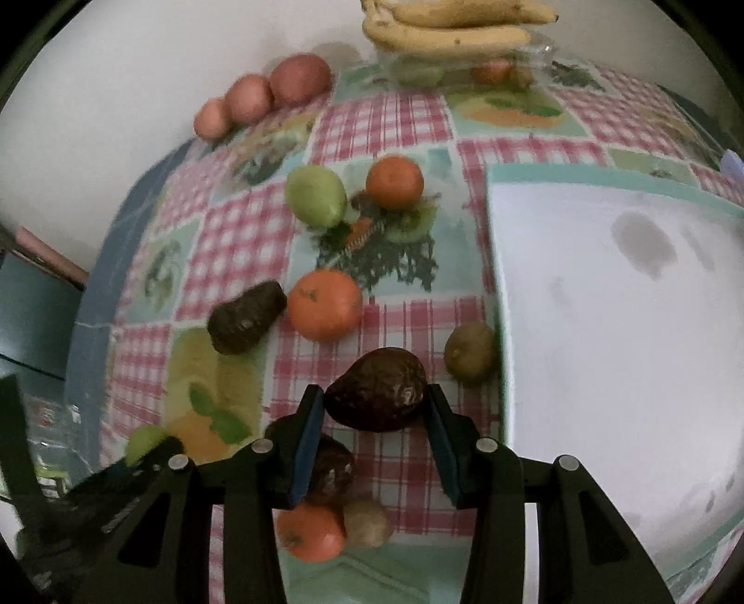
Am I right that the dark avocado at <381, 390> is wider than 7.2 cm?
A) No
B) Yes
A) No

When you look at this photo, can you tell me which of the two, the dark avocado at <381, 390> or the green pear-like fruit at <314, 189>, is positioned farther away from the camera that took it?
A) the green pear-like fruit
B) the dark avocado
A) the green pear-like fruit

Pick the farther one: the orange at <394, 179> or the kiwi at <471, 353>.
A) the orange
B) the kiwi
A) the orange

